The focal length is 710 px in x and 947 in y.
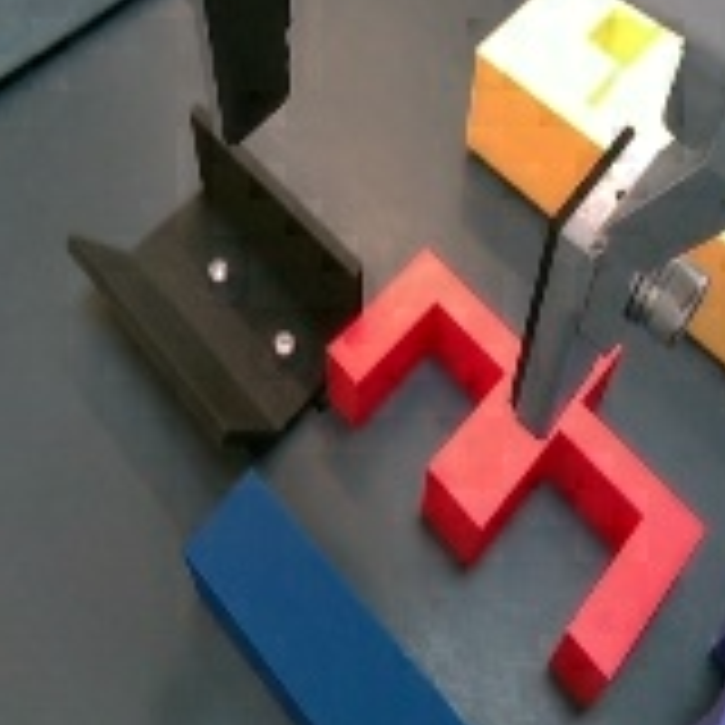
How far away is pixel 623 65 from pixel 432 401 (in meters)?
0.17

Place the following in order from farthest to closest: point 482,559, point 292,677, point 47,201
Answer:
point 47,201, point 482,559, point 292,677

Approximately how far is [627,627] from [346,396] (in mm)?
140

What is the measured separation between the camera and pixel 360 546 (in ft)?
1.03

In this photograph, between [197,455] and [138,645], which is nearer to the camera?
[138,645]

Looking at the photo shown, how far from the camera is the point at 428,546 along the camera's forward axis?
31.4 centimetres

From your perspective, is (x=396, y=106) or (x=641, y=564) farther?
(x=396, y=106)

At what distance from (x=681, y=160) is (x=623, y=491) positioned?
21.5 centimetres

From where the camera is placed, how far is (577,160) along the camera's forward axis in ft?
1.20

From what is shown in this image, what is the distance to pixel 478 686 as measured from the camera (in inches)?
11.34

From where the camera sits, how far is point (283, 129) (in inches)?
16.89

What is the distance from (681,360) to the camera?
0.36 metres

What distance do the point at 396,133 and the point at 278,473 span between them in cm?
18.4

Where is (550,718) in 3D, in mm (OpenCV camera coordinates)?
(76, 107, 283)

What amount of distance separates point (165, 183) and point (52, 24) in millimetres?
128

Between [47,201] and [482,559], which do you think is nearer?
[482,559]

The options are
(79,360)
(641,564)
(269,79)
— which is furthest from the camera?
(79,360)

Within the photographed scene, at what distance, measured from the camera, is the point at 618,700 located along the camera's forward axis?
0.941 feet

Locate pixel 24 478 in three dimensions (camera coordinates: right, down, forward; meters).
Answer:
(-0.158, 0.041, 0.325)

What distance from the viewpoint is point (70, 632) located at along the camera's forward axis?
0.963 feet

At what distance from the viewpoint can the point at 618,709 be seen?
0.28m

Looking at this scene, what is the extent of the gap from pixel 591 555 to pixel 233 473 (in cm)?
16.4

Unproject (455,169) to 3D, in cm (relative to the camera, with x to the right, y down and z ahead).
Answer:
(5.4, -8.4, 41.6)
